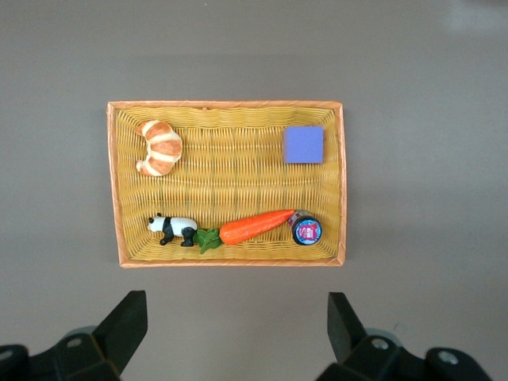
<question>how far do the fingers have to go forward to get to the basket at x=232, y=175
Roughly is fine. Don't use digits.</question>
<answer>Forty-two centimetres.</answer>
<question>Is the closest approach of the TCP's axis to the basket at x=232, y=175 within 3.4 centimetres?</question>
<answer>No.</answer>
